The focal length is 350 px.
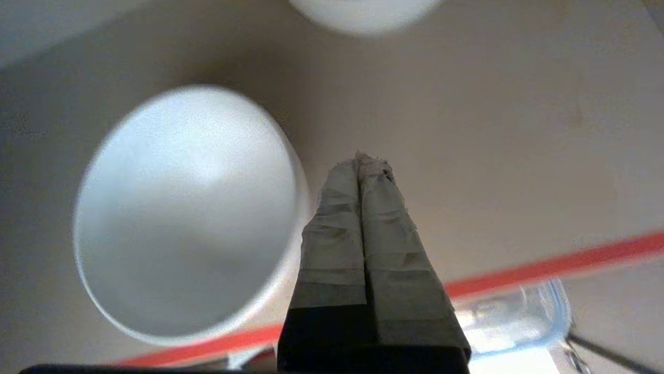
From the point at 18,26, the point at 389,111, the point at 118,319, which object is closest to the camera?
the point at 118,319

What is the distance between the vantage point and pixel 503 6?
0.22 metres

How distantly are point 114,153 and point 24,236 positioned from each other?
16.5cm

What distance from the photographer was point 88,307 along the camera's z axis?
0.25m

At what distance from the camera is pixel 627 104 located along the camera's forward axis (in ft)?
0.63

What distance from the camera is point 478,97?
21.4 cm

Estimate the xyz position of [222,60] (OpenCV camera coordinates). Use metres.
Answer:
(-0.082, -0.096, 0.263)

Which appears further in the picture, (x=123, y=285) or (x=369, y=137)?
(x=369, y=137)

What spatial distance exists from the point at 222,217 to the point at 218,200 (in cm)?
1.1

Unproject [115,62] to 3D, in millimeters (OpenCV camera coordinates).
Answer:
(-179, -103, 287)

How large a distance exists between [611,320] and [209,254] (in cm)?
37.2

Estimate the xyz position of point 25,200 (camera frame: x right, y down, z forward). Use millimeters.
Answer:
(-252, 11, 283)

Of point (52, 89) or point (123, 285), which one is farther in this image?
point (52, 89)

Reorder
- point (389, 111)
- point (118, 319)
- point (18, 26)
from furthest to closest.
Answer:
point (18, 26)
point (389, 111)
point (118, 319)

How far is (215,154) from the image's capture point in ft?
0.69

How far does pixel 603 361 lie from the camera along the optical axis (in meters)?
0.38

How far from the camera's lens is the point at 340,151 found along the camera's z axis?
0.748ft

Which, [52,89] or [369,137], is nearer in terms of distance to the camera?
[369,137]

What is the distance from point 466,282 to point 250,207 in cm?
12.9

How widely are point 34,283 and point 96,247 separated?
0.14 m

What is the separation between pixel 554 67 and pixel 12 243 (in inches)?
16.21

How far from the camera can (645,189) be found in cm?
18.3

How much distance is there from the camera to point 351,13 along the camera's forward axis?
0.711 feet
